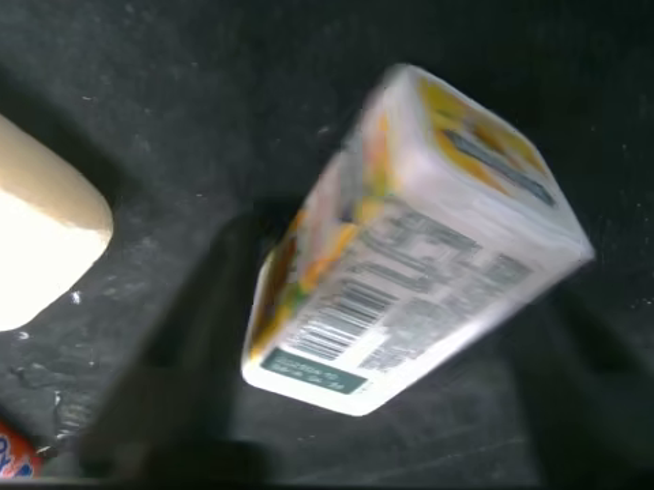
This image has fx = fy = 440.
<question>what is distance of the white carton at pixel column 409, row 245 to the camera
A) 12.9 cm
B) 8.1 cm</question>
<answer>B)</answer>
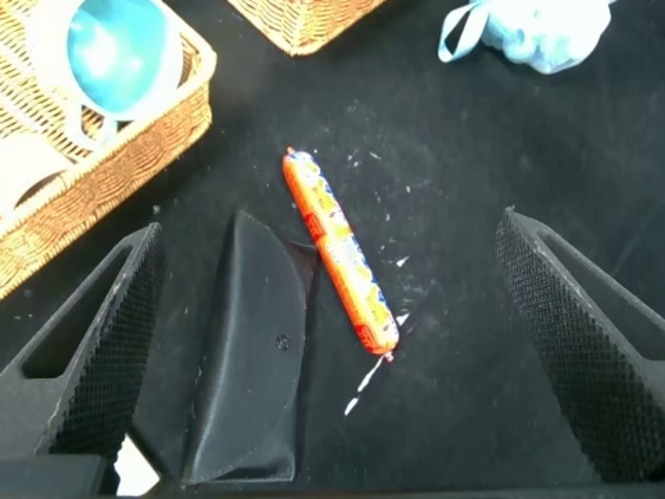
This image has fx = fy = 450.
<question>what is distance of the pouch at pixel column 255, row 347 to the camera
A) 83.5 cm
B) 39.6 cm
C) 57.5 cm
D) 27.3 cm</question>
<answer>D)</answer>
